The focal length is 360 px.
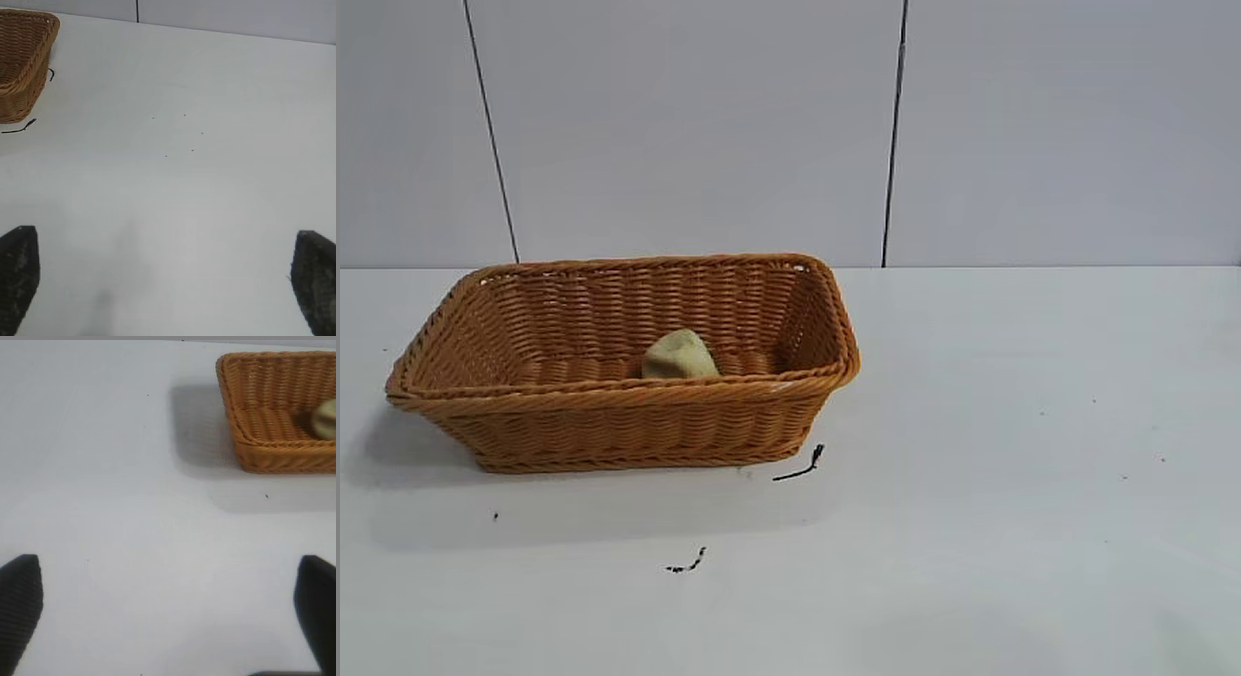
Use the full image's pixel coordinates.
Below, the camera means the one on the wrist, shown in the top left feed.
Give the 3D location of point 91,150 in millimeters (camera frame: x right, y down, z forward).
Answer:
(-103, -24, 480)

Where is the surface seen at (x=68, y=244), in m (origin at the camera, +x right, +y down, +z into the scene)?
(-0.107, 0.082, 0.389)

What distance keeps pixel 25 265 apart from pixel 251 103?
0.48m

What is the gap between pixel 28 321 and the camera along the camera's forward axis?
33.6cm

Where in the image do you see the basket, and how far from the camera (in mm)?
(4, 105), 463 mm

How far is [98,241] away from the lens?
0.39m

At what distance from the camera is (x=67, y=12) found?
28.09 inches

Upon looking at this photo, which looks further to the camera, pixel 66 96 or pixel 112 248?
pixel 66 96

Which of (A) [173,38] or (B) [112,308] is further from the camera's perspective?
(A) [173,38]

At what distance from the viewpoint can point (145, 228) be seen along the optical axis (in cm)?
40.4

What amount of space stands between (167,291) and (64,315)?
0.10m

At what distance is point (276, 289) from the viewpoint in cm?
36.2

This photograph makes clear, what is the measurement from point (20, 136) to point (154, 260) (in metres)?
0.26

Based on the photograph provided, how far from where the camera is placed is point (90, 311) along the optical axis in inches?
13.55

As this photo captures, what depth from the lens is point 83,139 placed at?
0.49 metres

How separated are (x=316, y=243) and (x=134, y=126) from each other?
1.376 ft

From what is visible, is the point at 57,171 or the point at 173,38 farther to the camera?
the point at 173,38

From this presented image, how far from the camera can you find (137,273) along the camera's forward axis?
1.213 feet
